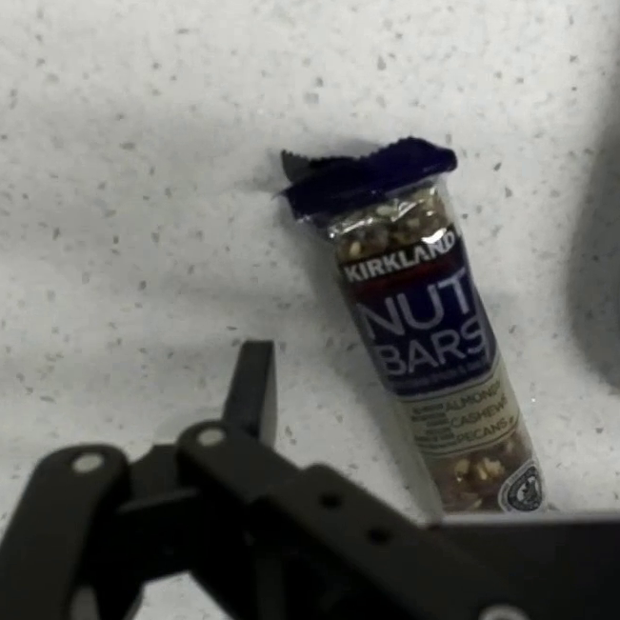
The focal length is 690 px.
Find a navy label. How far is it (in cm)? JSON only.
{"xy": [416, 305], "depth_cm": 18.3}
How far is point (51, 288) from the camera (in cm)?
20.2
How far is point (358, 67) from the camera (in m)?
0.176
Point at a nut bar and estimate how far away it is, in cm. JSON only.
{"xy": [370, 200], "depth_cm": 17.6}
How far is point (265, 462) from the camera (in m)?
0.104
